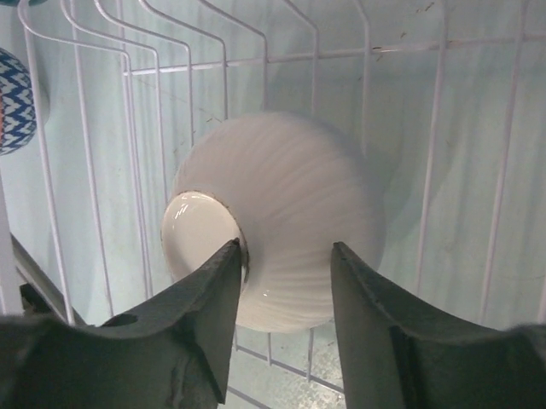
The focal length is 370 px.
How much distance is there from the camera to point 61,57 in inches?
14.34

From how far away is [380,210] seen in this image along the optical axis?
16.6cm

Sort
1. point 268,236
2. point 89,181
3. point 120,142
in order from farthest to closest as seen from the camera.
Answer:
point 89,181, point 120,142, point 268,236

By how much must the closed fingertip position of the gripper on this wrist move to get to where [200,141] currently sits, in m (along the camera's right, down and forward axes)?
(-0.039, -0.046, 0.021)

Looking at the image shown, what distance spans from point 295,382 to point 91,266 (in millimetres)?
265

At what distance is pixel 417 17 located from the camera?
0.175 meters

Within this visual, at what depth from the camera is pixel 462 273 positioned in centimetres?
18.5

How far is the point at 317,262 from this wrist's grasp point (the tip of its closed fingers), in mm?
16

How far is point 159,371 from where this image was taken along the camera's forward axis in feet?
0.167

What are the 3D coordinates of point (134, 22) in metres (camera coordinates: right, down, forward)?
(-0.109, -0.144, 0.293)

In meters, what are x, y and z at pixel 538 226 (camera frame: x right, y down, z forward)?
(0.122, 0.010, 0.161)

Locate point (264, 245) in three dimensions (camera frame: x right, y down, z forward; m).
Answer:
(-0.003, 0.017, 0.148)

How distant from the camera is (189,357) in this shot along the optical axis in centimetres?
6.5

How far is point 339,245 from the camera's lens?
0.432 ft

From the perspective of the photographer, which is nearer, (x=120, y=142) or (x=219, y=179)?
(x=219, y=179)

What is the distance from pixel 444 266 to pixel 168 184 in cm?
21.8

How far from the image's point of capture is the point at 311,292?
0.157 metres

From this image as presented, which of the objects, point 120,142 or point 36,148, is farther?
point 36,148

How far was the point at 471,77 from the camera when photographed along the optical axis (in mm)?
166

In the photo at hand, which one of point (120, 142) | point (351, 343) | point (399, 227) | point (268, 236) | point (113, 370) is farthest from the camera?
point (120, 142)

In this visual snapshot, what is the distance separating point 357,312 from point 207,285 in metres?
0.039

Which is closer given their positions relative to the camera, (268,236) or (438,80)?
(268,236)

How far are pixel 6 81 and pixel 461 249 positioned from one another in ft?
1.292

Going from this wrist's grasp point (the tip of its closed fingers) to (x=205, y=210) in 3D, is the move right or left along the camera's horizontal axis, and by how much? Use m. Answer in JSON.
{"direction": "left", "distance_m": 0.033}

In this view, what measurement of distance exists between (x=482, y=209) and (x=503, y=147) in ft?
0.102

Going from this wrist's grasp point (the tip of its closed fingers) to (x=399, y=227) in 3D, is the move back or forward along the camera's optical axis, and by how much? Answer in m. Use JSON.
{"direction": "forward", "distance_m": 0.051}

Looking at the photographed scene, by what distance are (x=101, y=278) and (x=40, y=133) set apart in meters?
0.167
